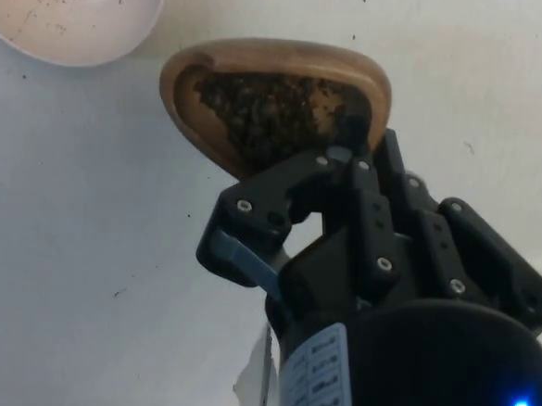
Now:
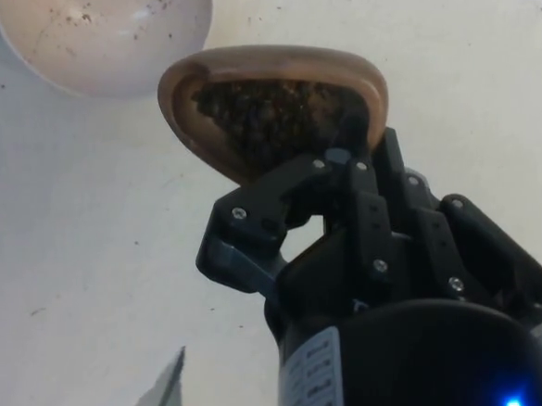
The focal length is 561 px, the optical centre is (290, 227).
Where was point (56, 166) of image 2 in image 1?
[93, 147]
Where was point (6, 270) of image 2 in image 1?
[80, 254]
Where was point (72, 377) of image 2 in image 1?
[169, 357]
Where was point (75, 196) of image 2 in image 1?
[118, 175]
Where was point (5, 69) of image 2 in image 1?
[21, 59]
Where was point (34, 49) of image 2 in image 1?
[21, 29]
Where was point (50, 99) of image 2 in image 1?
[68, 82]
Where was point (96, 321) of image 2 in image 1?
[175, 299]
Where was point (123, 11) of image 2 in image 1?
out of view
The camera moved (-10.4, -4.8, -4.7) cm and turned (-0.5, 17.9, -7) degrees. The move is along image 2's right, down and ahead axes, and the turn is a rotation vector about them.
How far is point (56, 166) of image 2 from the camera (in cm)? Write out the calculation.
Match in image 1: (93, 147)
Lens distortion: small
Without the rotation = (93, 147) rotated by (0.5, -17.9, 7) degrees = (-122, 87)
Disparity in x = -122 - 56 = -178 px
Pixels from centre = -122 - 290 = -412 px
Depth = (focal length · move right - pixels from centre · move ahead) / disparity = (561 · (-10.4) - (-412) · (-4.7)) / (-178) = (-5834.4 - 1936.4) / (-178) = -7770.8 / (-178) = 43.7 cm
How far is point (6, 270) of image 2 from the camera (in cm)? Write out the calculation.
Match in image 1: (80, 254)
Lens distortion: small
Without the rotation = (80, 254) rotated by (0.5, -17.9, 7) degrees = (-156, 211)
Disparity in x = -156 - 6 = -162 px
Pixels from centre = -156 - 290 = -446 px
Depth = (focal length · move right - pixels from centre · move ahead) / disparity = (561 · (-10.4) - (-446) · (-4.7)) / (-162) = (-5834.4 - 2096.2) / (-162) = -7930.6 / (-162) = 49.0 cm
